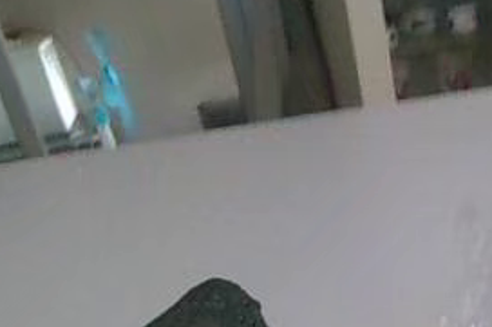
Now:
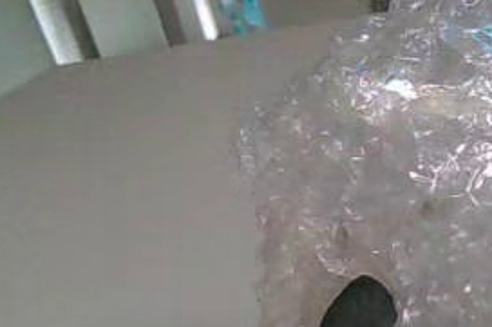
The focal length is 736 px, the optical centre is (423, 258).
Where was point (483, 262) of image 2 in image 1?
moved
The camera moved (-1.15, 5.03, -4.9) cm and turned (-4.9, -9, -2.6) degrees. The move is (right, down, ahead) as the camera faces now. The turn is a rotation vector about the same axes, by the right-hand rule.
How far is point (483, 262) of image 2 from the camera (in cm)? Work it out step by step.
Same point in image 1: it moved, so can't triangulate
Depth by eye ≈ 8.5 cm
